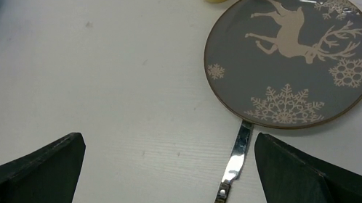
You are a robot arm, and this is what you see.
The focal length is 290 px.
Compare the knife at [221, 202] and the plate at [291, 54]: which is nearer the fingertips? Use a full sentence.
Relative to the fingertips, the closer of the knife at [221, 202] and the plate at [291, 54] is the knife.
